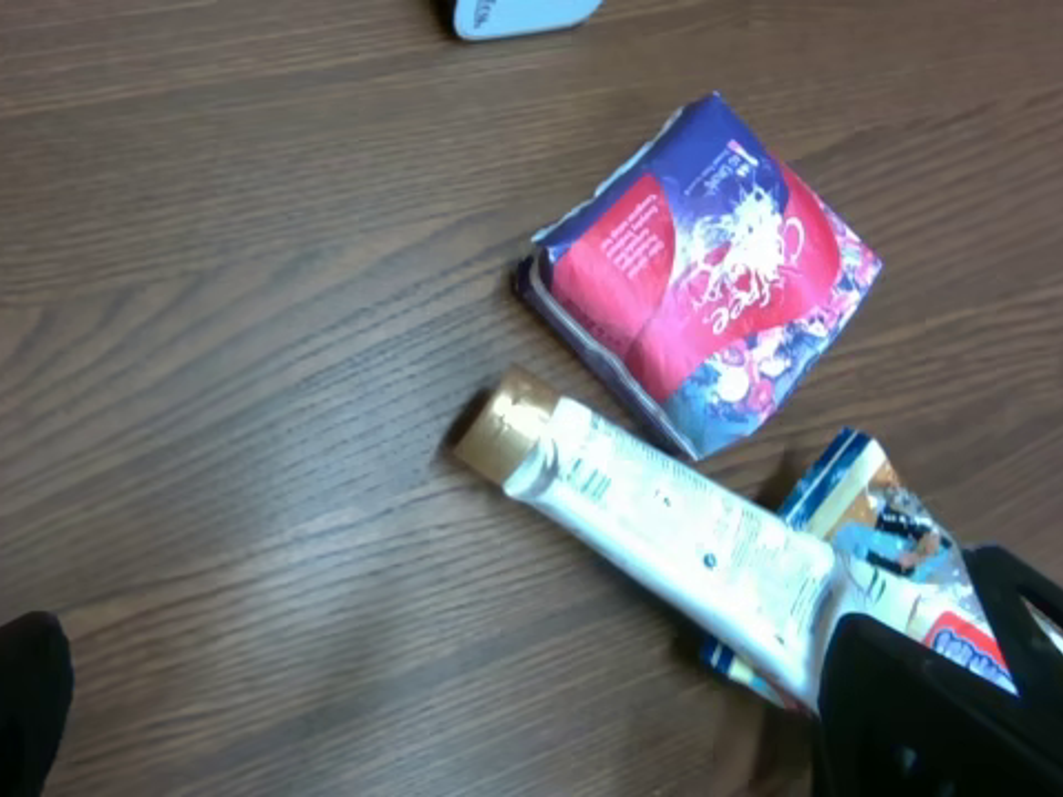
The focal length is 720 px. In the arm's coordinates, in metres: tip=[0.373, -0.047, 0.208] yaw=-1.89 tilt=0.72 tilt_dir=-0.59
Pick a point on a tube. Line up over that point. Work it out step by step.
Tube: at (756, 578)
Spot straight below the gripper: (311, 597)
Offset right in the image ≈ 0.178 m
Offset up in the image ≈ 0.009 m
Image right, in the arm's axes = (cos(yaw), sin(yaw)) = (cos(-1.89), sin(-1.89)) = (-0.314, -0.949)
Image up, in the arm's axes = (-sin(yaw), cos(yaw)) = (0.949, -0.314)
Move = offset right × image right + offset up × image up = 0.178 × (-0.314, -0.949) + 0.009 × (0.949, -0.314) = (-0.047, -0.172) m
Target = tip + move = (0.373, -0.047) + (-0.047, -0.172) = (0.326, -0.219) m
Distance to move = √((-0.047)² + (-0.172)²) = 0.178 m
Lined up to begin with (within 0.02 m)? 0.178 ≥ 0.02, so no
